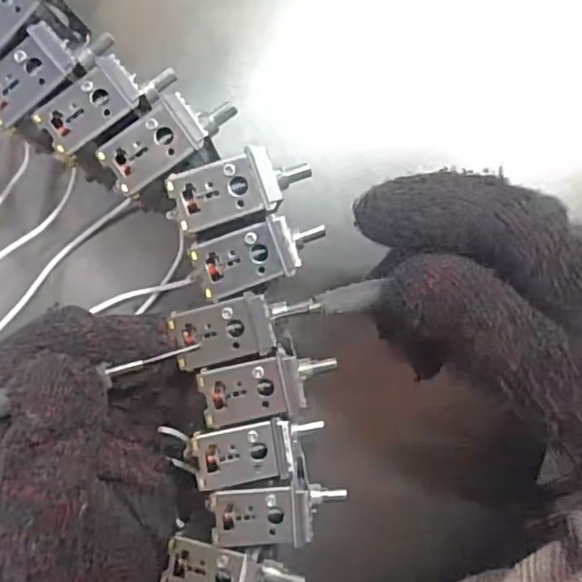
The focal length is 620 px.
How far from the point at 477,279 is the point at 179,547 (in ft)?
0.502

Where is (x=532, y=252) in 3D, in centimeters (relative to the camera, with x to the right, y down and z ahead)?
(7.9, -1.2, 20.0)

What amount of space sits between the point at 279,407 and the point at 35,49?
6.37 inches

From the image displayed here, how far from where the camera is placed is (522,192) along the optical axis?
0.207 m

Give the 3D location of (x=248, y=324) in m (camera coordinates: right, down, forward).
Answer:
(-0.016, 0.012, 0.229)

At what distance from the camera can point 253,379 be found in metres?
0.232

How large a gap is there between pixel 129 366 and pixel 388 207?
0.356 feet

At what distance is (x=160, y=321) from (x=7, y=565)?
0.094m

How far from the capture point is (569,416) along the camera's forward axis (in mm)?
201

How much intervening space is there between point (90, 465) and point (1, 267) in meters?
0.130

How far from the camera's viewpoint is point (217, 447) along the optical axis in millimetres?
234

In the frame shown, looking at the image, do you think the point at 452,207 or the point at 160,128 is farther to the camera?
the point at 160,128

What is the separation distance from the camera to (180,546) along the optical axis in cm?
24.1

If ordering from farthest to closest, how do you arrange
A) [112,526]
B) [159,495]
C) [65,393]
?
[159,495]
[112,526]
[65,393]

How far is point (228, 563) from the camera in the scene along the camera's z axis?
236 mm

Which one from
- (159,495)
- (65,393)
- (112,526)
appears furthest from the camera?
(159,495)

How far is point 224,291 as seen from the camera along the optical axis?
0.759 feet

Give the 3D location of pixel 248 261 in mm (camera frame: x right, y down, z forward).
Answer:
(-16, -11, 231)

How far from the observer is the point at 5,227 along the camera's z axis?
0.291m

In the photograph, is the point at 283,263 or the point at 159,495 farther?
the point at 159,495

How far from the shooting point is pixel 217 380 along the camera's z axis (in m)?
0.232

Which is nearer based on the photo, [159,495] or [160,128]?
[160,128]
